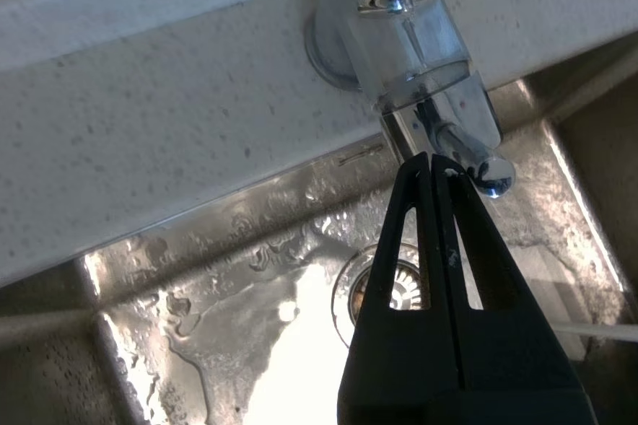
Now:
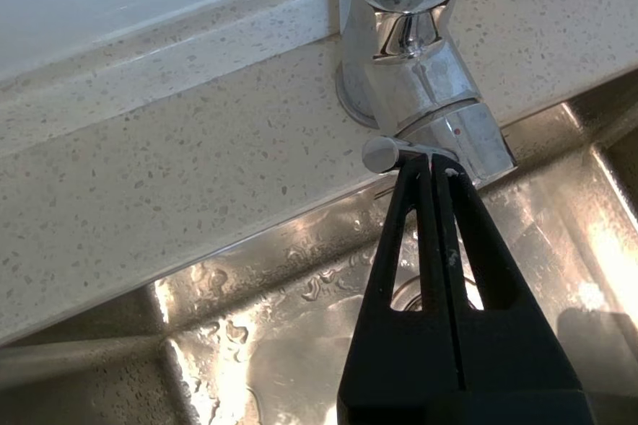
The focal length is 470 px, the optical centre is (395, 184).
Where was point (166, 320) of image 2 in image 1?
[98, 293]
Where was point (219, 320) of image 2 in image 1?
[159, 292]
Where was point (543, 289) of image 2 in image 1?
hidden
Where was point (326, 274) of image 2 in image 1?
[276, 243]
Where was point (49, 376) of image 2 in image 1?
out of view
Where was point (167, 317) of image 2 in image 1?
[99, 289]
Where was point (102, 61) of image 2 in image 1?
out of view
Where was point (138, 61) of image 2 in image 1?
out of view
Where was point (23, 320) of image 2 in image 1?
out of view
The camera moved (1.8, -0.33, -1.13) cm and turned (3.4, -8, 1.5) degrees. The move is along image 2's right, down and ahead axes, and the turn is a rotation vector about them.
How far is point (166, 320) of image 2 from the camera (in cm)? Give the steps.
In image 1: (98, 293)
Lens distortion: small
Corrected for the turn = (98, 293) rotated by (-3.4, 8, -1.5) degrees = (182, 320)
Parallax in x = 182 − 166 = 16 px
Pixels from centre = 182 − 395 = -213 px
Depth = (focal length × move right − pixels from centre × move ahead) / parallax = (470 × 1.8 − (-213) × (-1.13)) / 16 = (846 − 240.69) / 16 = 605.31 / 16 = 37.8 cm
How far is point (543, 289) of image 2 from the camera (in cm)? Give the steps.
In image 1: hidden, so can't triangulate
Estimated depth ≈ 45.2 cm
